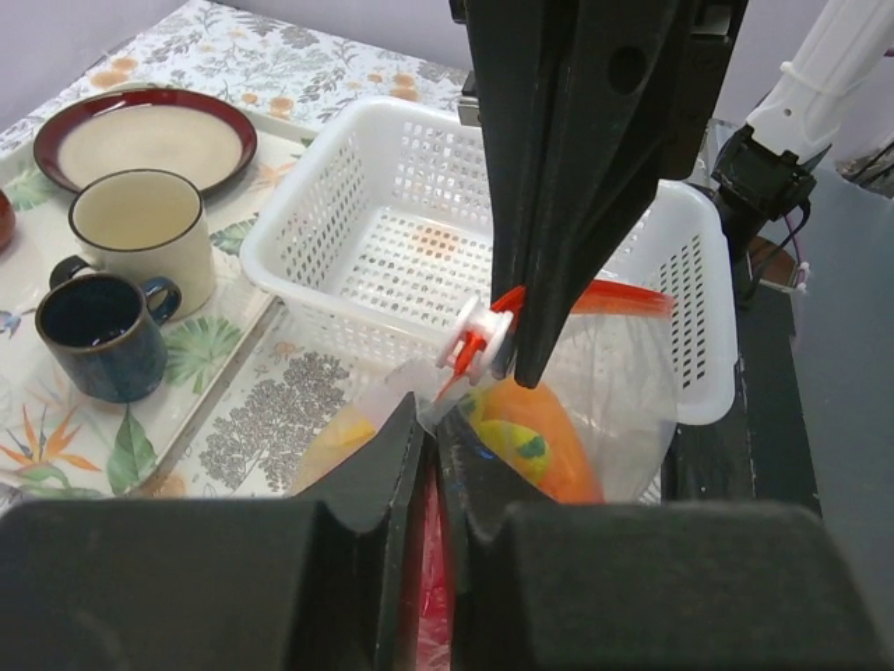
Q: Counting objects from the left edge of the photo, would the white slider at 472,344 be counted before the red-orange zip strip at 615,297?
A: yes
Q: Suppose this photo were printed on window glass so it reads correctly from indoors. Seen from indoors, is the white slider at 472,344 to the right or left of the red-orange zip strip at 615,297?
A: left
